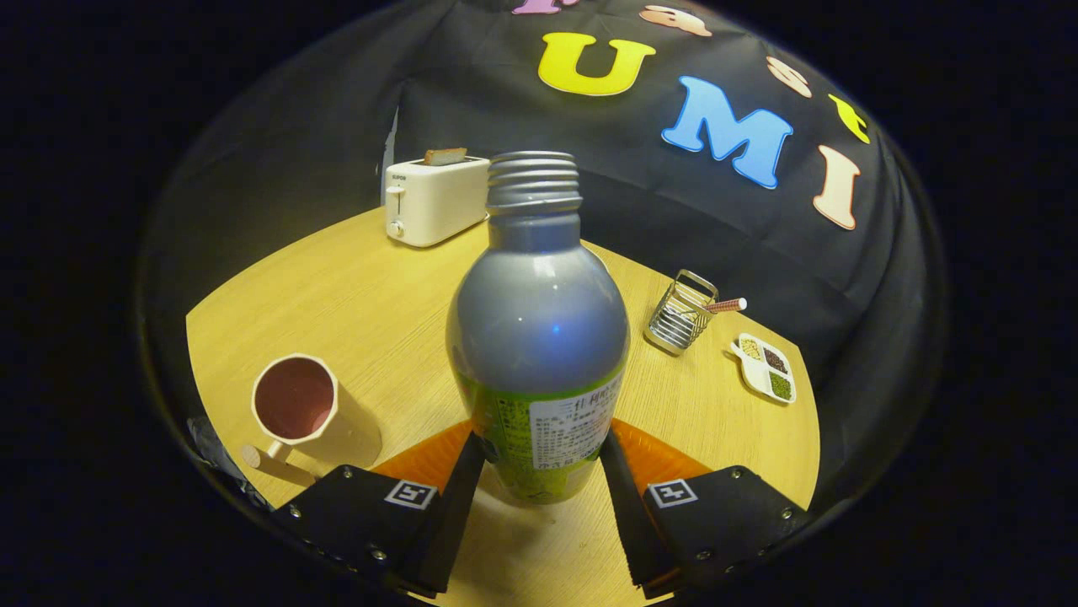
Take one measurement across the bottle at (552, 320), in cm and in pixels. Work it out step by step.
Physical size ≈ 5.7 cm
Edge pixels: (449, 354), (622, 298)
Size in the image = √((622 - 449)² + (354 - 298)²) = 182 px
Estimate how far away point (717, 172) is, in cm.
51.5
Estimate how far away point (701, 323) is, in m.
0.351
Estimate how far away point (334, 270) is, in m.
0.420
